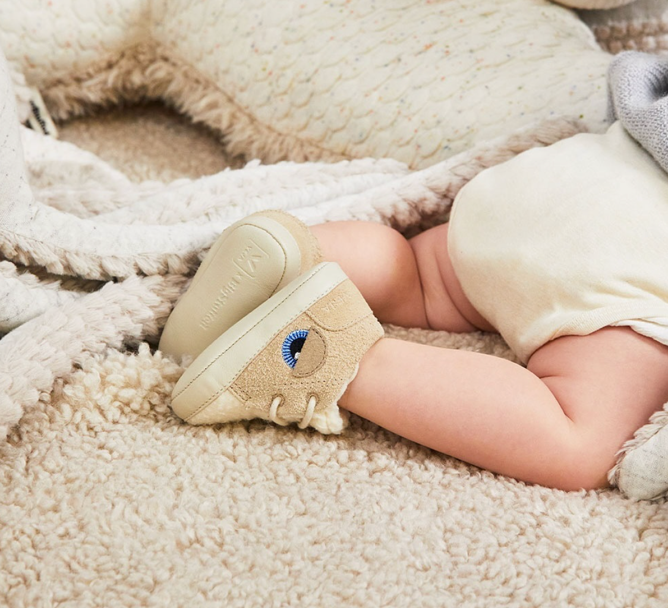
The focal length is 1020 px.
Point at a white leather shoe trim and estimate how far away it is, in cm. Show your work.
Location: (249, 339)
Edge pixels: (173, 408), (334, 263)
Size in pixels = √((334 − 173)² + (408 − 263)²) = 217 px
Physical size ≈ 10.7 cm
Depth = focal length × physical size / size in pixels = 1020 × 10.7 / 217 = 50.3 cm
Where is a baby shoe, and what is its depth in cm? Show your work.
Location: (284, 356)
Edge pixels: (183, 418), (368, 306)
Size in pixels = √((368 − 183)² + (418 − 306)²) = 216 px
Physical size ≈ 10.7 cm
Depth = focal length × physical size / size in pixels = 1020 × 10.7 / 216 = 50.5 cm
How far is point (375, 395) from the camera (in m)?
0.51
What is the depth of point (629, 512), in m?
0.48
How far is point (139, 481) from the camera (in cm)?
48.0
